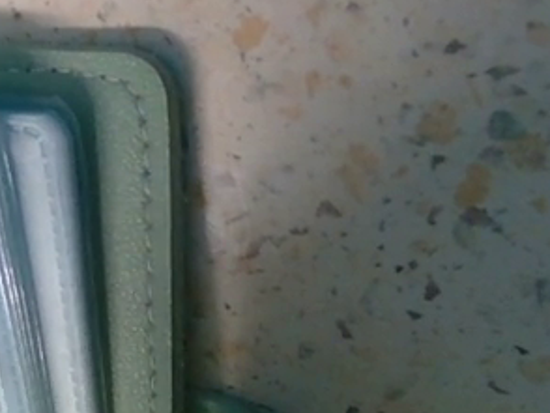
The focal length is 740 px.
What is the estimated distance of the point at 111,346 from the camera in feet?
0.281

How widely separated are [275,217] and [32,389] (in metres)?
0.035

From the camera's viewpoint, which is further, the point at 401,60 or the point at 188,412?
the point at 188,412

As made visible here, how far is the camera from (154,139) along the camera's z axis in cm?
7.7

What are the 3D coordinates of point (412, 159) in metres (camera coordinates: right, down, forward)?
(0.013, -0.005, 0.072)

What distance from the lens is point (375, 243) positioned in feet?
0.252

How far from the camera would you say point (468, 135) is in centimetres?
7.0

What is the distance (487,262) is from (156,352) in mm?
38

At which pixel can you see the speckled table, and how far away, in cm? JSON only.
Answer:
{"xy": [485, 135], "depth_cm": 7.0}

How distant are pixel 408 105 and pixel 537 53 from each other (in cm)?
1.2

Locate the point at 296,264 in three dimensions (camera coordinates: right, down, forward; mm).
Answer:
(2, 6, 80)

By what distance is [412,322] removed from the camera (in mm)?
79

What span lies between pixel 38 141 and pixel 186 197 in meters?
0.017

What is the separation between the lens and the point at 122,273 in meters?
0.082

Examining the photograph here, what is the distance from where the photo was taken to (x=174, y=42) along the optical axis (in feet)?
0.244

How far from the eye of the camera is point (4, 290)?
7.9cm
